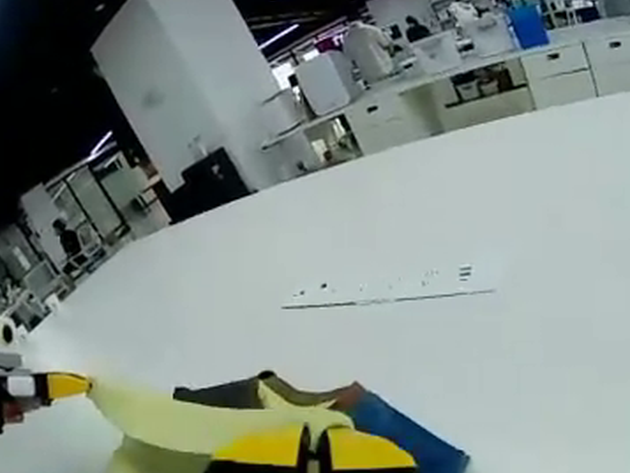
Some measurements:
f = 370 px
The camera depth at pixel (x=149, y=16) is 246.0 centimeters.
Pixel (x=274, y=22) appears at a camera distance of 548.7 centimeters.
From the lens, pixel (x=138, y=228) is about 591.4 centimeters away.
